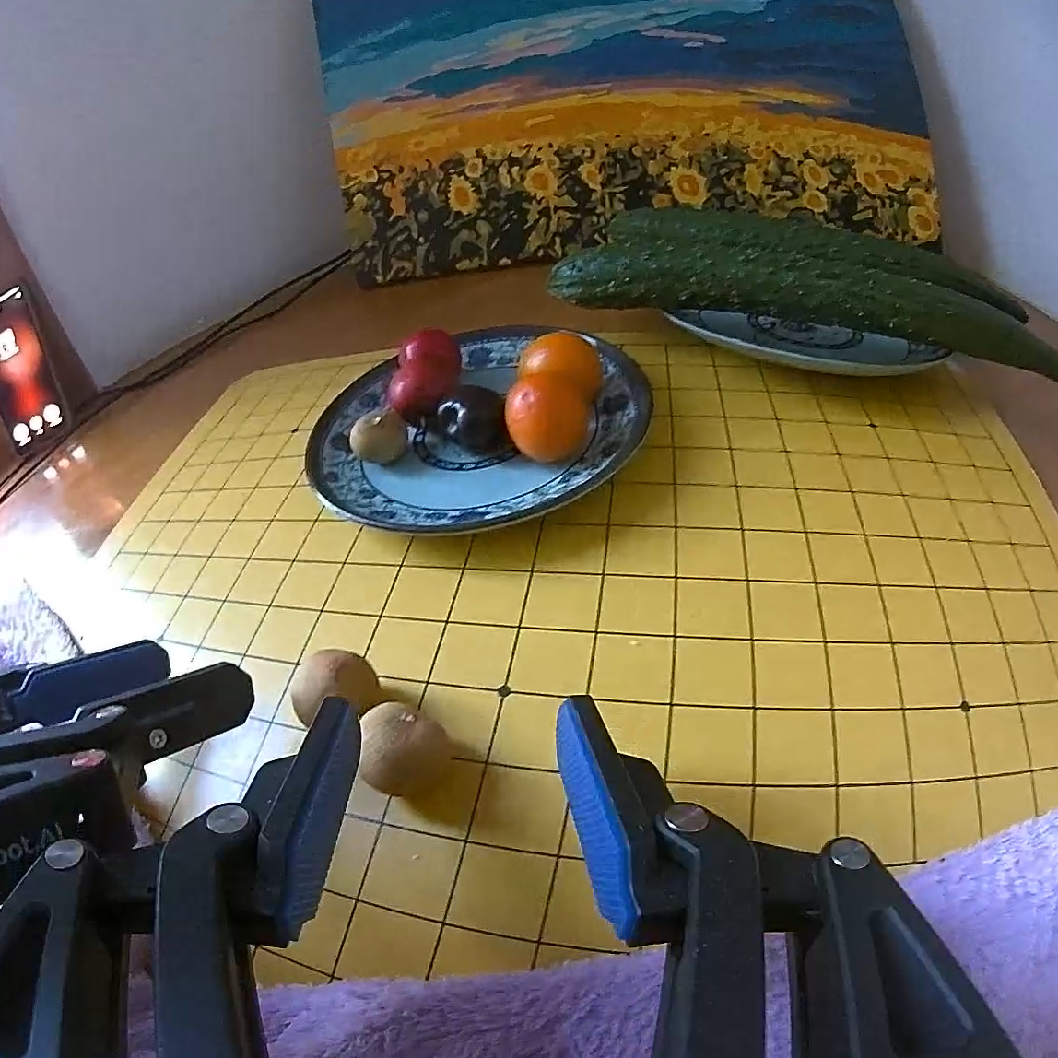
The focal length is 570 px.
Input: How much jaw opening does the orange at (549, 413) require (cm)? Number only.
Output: 3.1
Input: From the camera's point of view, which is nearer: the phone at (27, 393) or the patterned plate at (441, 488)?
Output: patterned plate
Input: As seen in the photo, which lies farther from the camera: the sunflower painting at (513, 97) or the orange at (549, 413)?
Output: sunflower painting
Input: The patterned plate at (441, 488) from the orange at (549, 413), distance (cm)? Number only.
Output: 5.1
